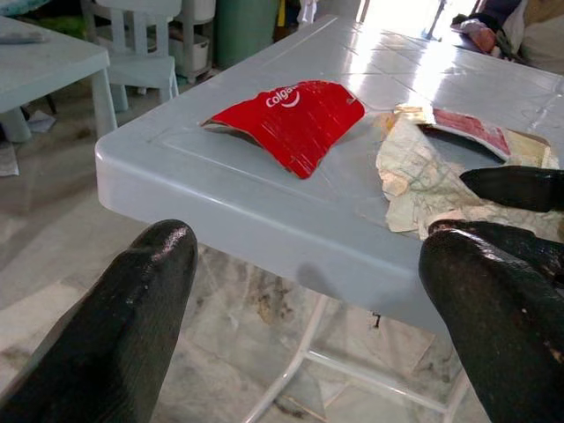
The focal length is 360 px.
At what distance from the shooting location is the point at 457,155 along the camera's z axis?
32.2cm

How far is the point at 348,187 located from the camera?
0.253 m

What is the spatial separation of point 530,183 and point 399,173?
0.090 metres

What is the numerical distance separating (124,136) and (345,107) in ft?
0.566

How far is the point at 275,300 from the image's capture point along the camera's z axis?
1063 mm

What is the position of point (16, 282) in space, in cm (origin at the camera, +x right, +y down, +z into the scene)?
(-71.7, 18.5, 95.0)

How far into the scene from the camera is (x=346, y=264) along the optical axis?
0.202 metres

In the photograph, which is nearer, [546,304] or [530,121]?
[546,304]

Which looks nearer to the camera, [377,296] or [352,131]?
[377,296]

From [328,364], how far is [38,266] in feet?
2.730

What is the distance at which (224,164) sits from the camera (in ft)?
0.802

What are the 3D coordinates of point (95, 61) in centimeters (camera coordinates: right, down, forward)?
(-54.9, -43.9, 102.8)

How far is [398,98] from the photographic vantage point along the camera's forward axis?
436mm

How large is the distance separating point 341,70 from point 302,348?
1.925 feet

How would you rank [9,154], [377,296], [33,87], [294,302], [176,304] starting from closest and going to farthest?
[176,304]
[377,296]
[33,87]
[294,302]
[9,154]

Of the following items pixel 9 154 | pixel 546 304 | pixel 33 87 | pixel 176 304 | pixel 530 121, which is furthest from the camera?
pixel 9 154

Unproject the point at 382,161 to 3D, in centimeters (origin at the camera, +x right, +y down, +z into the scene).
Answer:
(6.5, -3.4, 23.9)

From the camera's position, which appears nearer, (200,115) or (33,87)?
(200,115)

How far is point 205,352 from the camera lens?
3.021 ft

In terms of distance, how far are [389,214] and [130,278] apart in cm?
18.6

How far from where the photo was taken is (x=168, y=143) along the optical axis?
25.1 cm

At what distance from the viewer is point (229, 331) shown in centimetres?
96.8

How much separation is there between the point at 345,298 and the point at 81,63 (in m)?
1.084
